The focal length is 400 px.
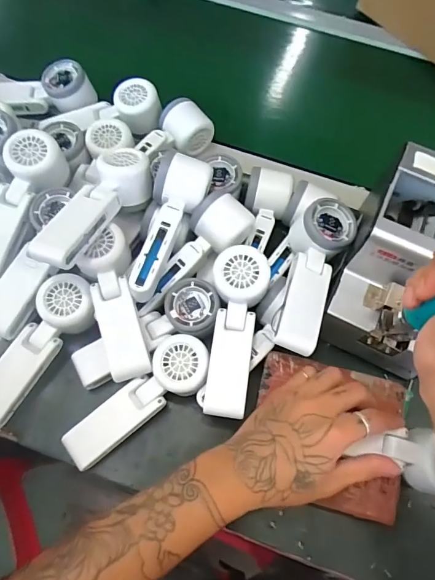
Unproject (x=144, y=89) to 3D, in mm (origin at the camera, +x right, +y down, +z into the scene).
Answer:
(-97, -267, 526)

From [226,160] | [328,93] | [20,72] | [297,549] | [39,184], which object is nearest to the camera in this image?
[297,549]

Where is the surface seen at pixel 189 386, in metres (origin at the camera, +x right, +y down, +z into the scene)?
(-0.028, 0.095, 0.390)

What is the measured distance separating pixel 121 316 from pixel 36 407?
13.3cm

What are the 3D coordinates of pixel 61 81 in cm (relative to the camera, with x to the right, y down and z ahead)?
(-21.4, -28.5, 54.0)

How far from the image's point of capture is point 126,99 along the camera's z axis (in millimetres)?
529

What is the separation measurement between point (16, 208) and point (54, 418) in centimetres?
22.5

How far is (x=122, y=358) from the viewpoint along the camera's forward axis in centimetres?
39.3

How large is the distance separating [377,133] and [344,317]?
0.664 metres

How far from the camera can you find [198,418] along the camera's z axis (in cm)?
43.1

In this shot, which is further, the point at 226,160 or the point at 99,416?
the point at 226,160

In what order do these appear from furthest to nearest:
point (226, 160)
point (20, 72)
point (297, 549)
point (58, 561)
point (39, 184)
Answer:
point (20, 72) → point (226, 160) → point (39, 184) → point (297, 549) → point (58, 561)

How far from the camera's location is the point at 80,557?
0.305 meters

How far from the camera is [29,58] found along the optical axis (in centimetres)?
108.5

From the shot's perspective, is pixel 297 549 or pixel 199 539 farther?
pixel 297 549

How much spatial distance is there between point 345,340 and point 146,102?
40.0 centimetres

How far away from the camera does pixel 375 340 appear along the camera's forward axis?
396 millimetres

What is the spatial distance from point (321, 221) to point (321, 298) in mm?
84

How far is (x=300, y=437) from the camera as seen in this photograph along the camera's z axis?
0.317 metres

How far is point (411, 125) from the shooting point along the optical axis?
816 mm

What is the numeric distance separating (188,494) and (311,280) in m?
0.229

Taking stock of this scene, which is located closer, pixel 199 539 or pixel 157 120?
pixel 199 539

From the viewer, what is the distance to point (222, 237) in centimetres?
42.1
